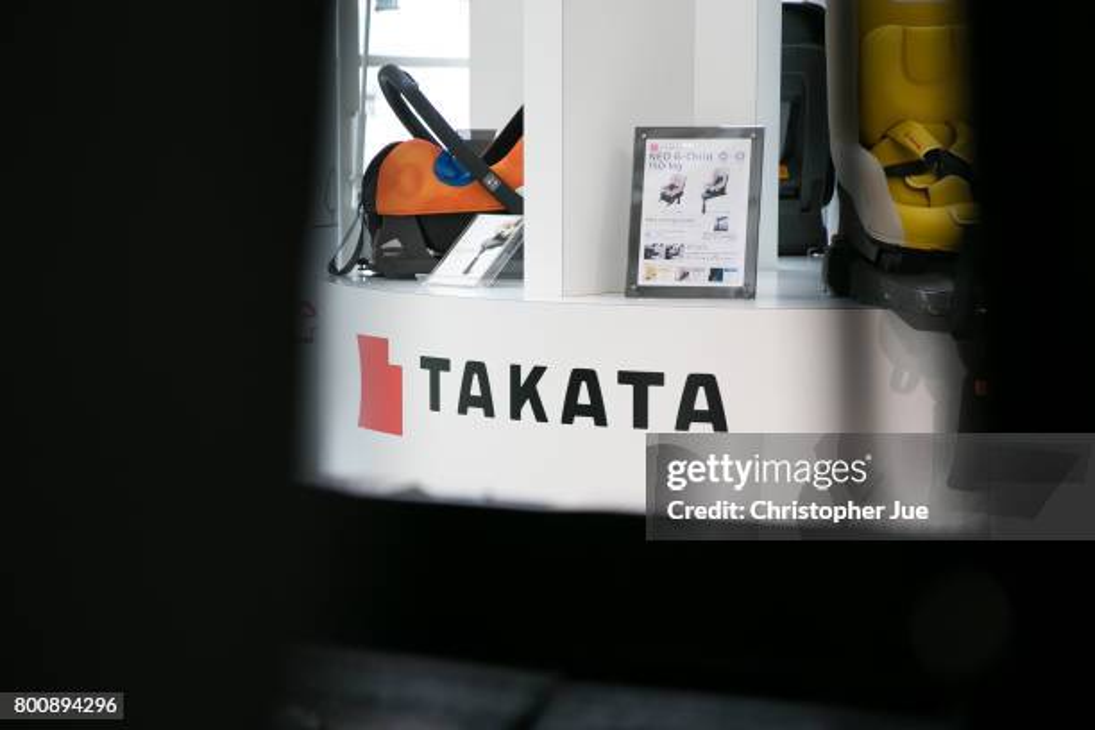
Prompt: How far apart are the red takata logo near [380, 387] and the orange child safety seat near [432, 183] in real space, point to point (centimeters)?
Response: Just about 55.1 cm.

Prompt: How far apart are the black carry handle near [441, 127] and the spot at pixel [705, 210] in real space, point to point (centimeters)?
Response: Just about 63.2 cm.

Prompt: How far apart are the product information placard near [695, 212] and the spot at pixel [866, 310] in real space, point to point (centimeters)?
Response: Just about 40.6 cm.

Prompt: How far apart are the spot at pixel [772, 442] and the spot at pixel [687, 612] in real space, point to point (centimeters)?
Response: Just about 79.9 cm.

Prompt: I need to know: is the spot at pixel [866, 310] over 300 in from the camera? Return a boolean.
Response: False

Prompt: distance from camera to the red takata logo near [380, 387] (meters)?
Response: The camera is 3.971 m from the red takata logo near [380, 387].

